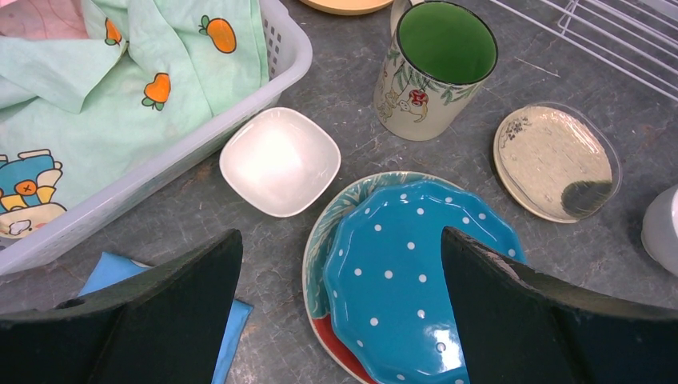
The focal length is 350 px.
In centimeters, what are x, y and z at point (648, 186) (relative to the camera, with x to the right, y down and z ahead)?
(38.8, -0.8, 43.8)

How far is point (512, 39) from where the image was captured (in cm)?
49.0

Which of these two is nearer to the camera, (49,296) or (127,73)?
(49,296)

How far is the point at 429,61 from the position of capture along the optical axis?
39.3 centimetres

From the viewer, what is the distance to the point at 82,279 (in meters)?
0.32

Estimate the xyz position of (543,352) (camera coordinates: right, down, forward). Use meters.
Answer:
(0.042, 0.034, 0.073)

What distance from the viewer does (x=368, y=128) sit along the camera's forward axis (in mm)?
411

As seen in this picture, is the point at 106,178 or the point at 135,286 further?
the point at 106,178

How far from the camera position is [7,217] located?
1.010ft

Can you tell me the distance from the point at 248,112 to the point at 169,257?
0.534 feet

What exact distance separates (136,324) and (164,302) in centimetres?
1.1

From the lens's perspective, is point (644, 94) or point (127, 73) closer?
point (127, 73)

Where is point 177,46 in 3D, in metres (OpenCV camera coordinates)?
(-0.167, -0.147, 0.343)

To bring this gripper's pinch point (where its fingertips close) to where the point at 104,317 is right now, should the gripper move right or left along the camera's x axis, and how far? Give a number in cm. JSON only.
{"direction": "left", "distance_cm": 4.3}

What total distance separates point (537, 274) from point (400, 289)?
0.797 ft

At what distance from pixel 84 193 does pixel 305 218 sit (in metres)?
0.21

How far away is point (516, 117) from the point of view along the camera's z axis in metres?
0.43

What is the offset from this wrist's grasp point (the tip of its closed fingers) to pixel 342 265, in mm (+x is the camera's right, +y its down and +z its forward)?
(0, 49, 177)

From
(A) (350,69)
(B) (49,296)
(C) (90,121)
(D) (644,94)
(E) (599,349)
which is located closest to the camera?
(E) (599,349)

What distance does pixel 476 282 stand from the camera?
4.23 inches

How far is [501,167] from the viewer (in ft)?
1.30

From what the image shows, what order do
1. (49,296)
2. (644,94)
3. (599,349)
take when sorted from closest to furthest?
(599,349), (49,296), (644,94)

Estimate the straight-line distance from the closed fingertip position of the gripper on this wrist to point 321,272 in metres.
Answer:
0.19

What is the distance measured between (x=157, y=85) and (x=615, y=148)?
0.56 m

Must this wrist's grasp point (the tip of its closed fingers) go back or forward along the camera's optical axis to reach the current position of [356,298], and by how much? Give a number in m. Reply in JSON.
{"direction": "forward", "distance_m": 0.169}

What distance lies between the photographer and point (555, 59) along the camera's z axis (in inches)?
19.23

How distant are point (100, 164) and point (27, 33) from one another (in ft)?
0.48
